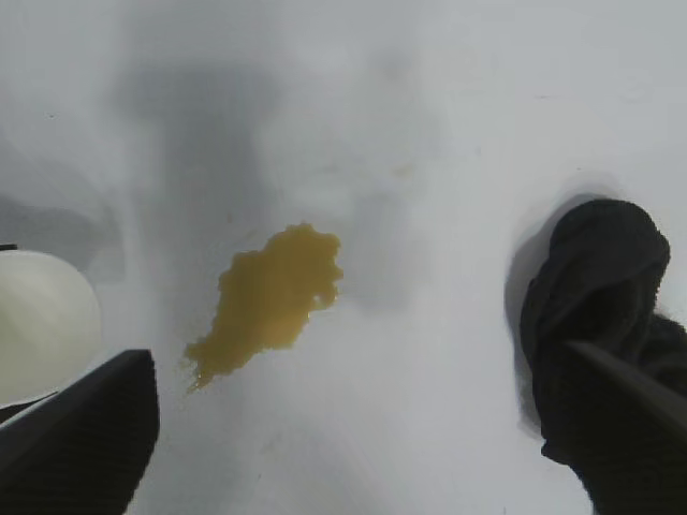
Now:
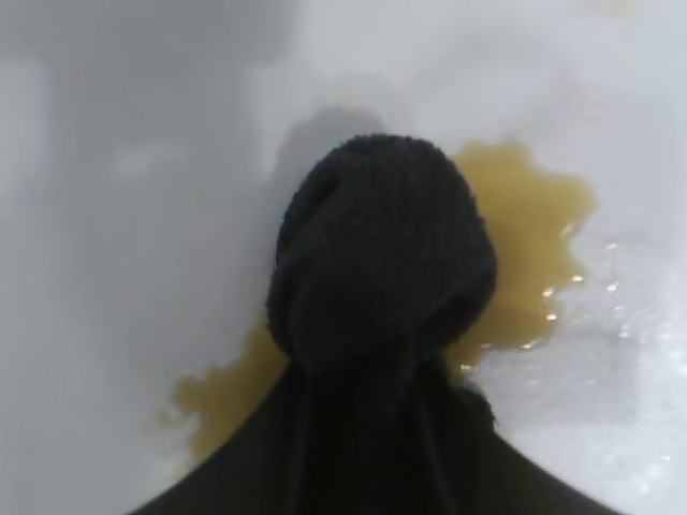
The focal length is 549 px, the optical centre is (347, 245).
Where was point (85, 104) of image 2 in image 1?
[121, 230]
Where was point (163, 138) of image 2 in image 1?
[156, 240]
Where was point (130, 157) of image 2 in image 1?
[142, 250]
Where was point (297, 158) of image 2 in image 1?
[215, 240]
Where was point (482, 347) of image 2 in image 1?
[303, 313]
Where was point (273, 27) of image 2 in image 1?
[198, 184]
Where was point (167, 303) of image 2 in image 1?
[165, 316]
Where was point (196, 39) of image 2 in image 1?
[167, 194]
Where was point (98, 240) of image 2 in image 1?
[131, 291]
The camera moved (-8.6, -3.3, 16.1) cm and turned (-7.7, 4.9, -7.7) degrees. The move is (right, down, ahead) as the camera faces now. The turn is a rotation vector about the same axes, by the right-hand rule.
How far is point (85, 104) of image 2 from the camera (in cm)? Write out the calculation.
In image 1: (121, 230)
Lens distortion: small
Without the rotation = (121, 230) rotated by (7.7, -4.9, 7.7) degrees = (69, 118)
Disparity in x = 69 − 85 = -16 px
Pixels from centre = 69 − 347 = -278 px
Depth = (focal length × move right − pixels from centre × move ahead) / disparity = (549 × (-8.6) − (-278) × 16.1) / (-16) = (-4721.4 − (-4475.8)) / (-16) = -245.6 / (-16) = 15.3 cm
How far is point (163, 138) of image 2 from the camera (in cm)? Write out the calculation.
In image 1: (156, 240)
Lens distortion: small
Without the rotation = (156, 240) rotated by (7.7, -4.9, 7.7) degrees = (106, 134)
Disparity in x = 106 − 163 = -57 px
Pixels from centre = 106 − 347 = -241 px
Depth = (focal length × move right − pixels from centre × move ahead) / disparity = (549 × (-8.6) − (-241) × 16.1) / (-57) = (-4721.4 − (-3880.1)) / (-57) = -841.3 / (-57) = 14.8 cm
